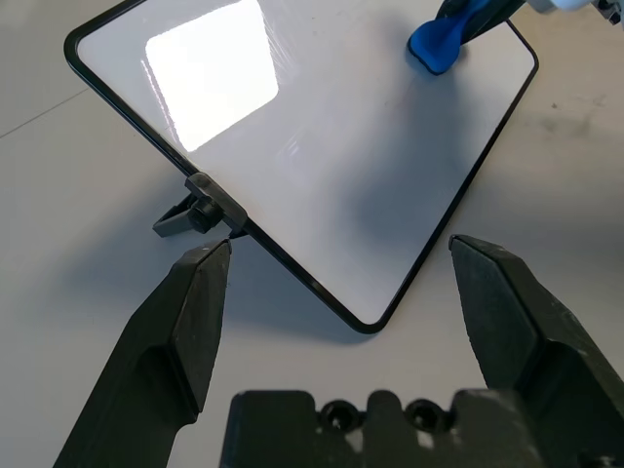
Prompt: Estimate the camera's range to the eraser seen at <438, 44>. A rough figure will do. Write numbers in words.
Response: One hundred fifty-five millimetres

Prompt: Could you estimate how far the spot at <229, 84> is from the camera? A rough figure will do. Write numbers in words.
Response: One hundred sixteen millimetres

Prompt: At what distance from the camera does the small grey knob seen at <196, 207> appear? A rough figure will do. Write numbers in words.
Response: One hundred two millimetres

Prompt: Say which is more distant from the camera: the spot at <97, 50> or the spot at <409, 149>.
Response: The spot at <409, 149>

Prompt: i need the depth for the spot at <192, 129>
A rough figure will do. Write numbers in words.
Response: One hundred eight millimetres

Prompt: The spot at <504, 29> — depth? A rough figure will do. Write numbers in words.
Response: One hundred ninety-one millimetres

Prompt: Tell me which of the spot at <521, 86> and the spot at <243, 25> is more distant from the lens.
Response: The spot at <521, 86>

